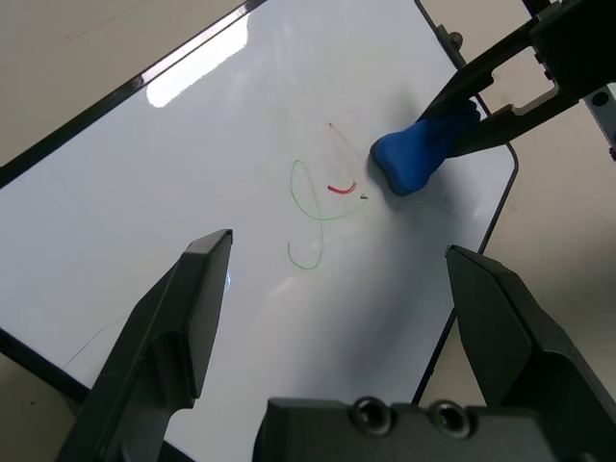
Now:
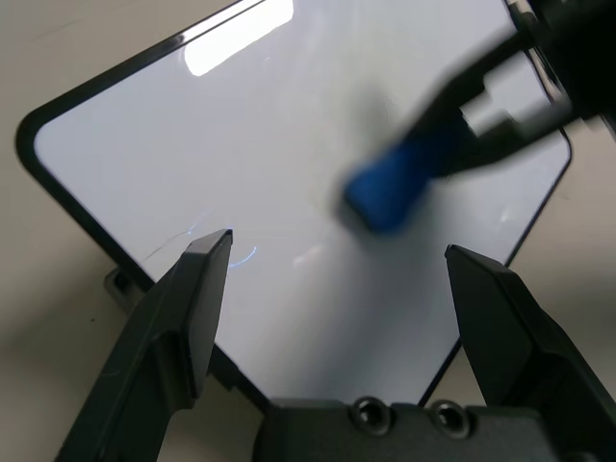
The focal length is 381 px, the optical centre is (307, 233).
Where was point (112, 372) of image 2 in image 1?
on the gripper
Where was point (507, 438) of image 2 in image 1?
on the gripper
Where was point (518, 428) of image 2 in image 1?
on the gripper
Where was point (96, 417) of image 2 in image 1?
on the gripper
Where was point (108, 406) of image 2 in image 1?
on the gripper
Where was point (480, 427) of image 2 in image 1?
on the gripper
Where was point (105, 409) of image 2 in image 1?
on the gripper
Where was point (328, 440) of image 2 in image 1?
on the gripper
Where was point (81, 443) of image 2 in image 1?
on the gripper
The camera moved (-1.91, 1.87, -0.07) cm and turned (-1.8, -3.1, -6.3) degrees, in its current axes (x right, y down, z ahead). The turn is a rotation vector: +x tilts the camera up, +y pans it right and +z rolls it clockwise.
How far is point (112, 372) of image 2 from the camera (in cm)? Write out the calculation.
Match in image 1: it moves with the camera, so can't triangulate
Estimated depth ≈ 6.7 cm
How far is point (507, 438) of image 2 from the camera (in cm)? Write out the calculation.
Match in image 1: it moves with the camera, so can't triangulate
Estimated depth ≈ 5.7 cm
